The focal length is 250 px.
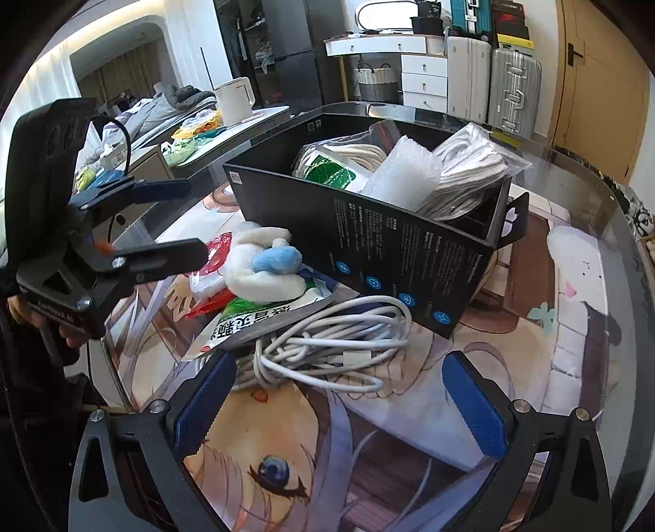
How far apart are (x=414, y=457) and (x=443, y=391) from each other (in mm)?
39

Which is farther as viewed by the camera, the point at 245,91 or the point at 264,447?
the point at 245,91

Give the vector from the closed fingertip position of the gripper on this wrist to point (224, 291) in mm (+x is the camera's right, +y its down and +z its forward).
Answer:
(-74, -31, 17)

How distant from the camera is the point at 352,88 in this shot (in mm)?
1811

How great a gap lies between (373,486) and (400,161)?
0.15 m

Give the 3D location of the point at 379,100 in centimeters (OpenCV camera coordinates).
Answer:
(31.9, -148.6, 162.6)

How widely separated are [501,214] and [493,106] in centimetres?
184.8

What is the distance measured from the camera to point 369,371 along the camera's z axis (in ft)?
0.43

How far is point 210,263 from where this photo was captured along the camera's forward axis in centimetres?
15.8

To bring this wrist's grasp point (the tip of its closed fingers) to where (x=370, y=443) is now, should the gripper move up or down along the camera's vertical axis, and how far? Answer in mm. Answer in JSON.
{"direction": "down", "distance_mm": 43}

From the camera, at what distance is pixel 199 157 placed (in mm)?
712

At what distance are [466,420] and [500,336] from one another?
2.96 inches

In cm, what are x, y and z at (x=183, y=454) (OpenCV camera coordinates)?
(-4.7, 5.2, 5.2)

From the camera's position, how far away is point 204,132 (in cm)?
91.8

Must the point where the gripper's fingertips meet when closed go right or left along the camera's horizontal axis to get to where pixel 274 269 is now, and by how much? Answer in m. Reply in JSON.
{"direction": "left", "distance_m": 0.032}

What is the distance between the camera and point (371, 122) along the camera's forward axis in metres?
0.18

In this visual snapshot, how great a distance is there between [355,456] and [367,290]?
96 millimetres

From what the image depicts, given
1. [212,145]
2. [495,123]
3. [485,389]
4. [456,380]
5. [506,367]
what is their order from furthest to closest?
[495,123] > [212,145] > [506,367] > [456,380] > [485,389]

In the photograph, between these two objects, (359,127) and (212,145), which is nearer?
(359,127)

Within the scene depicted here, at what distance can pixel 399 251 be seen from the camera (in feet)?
0.36

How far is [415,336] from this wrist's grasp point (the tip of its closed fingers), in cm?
4.4

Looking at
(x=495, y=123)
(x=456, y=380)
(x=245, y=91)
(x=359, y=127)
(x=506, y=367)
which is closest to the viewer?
(x=456, y=380)

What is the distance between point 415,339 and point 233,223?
197 mm

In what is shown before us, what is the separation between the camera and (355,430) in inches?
4.37

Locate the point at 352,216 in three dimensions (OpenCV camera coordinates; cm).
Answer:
(0.6, -3.1, 11.3)

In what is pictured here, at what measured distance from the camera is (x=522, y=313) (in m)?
0.14

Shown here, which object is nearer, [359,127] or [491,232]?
[491,232]
